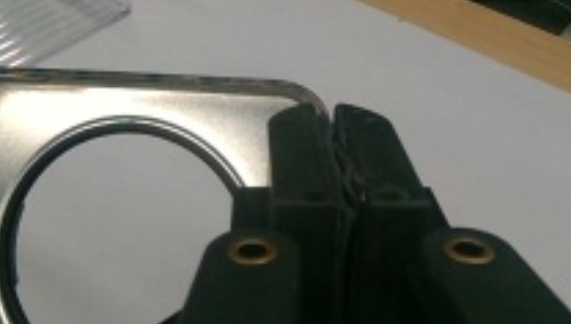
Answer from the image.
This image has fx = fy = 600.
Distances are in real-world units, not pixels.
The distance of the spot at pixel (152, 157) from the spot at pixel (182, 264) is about 6.8 centimeters.
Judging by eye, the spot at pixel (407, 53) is 39.7 centimeters from the camera.
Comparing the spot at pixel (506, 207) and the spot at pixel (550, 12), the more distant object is the spot at pixel (550, 12).
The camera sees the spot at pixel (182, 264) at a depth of 26.9 centimeters.
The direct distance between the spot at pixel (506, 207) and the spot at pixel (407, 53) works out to 13.2 centimeters.
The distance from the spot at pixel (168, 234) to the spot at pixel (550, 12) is 174.5 centimeters.
